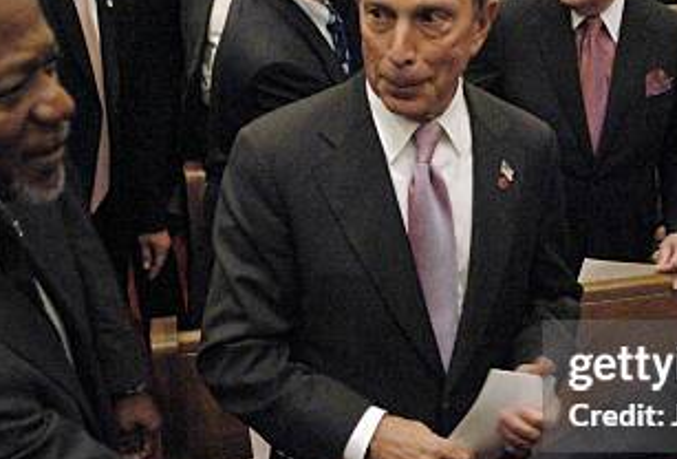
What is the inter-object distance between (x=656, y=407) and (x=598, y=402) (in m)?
0.10

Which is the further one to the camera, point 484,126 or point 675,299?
point 675,299

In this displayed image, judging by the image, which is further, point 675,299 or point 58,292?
point 675,299

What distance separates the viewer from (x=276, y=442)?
5.95 ft

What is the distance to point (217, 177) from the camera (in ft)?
9.93

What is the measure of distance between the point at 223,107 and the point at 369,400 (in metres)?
1.27

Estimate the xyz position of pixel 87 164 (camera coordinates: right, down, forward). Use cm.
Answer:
(-81, -21, 336)

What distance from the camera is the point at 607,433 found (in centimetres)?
170

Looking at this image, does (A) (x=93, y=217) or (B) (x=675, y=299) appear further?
(A) (x=93, y=217)

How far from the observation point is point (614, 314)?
2.47 meters

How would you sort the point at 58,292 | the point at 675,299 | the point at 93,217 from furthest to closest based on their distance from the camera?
the point at 93,217
the point at 675,299
the point at 58,292

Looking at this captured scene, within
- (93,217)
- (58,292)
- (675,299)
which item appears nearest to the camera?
(58,292)

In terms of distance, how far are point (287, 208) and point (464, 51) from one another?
43 cm

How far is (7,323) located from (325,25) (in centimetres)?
179

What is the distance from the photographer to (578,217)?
3067 millimetres

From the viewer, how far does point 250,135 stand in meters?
1.83

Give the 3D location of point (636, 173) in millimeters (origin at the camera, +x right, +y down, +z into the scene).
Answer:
(901, -170, 3019)

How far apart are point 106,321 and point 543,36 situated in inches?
63.0

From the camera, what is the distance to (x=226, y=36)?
2.90 m

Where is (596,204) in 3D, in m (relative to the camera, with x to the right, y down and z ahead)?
(0.78, -0.08, 3.04)

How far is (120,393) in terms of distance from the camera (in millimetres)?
2285

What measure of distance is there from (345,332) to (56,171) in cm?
56

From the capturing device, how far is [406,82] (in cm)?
177
